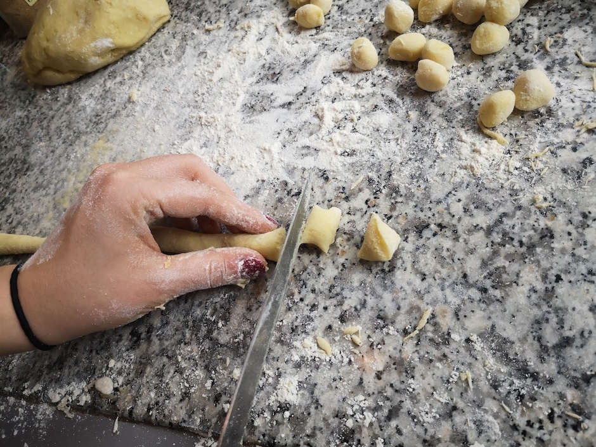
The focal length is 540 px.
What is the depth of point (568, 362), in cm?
30.2
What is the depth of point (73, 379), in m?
0.365
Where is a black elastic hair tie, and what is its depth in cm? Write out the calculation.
Pixel: (22, 314)
Edge pixels: (12, 270), (40, 350)
Size in pixels = √((40 - 12)² + (350 - 270)²) = 85 px
True size ≈ 5.5 cm
Depth = focal length · true size / size in pixels = 540 · 5.5 / 85 = 34.9 cm
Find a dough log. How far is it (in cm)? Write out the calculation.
Pixel: (218, 241)
Edge pixels: (153, 236), (283, 244)
Size in pixels = √((283 - 153)² + (244 - 236)²) = 130 px
True size ≈ 8.8 cm
Depth = focal length · true size / size in pixels = 540 · 8.8 / 130 = 36.6 cm
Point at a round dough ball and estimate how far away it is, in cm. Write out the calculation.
Pixel: (532, 90)
Edge pixels: (517, 107), (546, 75)
Size in pixels = √((546 - 517)² + (107 - 75)²) = 43 px
True size ≈ 2.9 cm
Depth = focal length · true size / size in pixels = 540 · 2.9 / 43 = 36.4 cm
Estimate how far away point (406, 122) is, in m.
0.401
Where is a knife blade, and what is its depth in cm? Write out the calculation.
Pixel: (263, 331)
Edge pixels: (227, 445), (309, 177)
Size in pixels = √((309 - 227)² + (445 - 177)²) = 280 px
True size ≈ 16.6 cm
Depth = focal length · true size / size in pixels = 540 · 16.6 / 280 = 32.0 cm
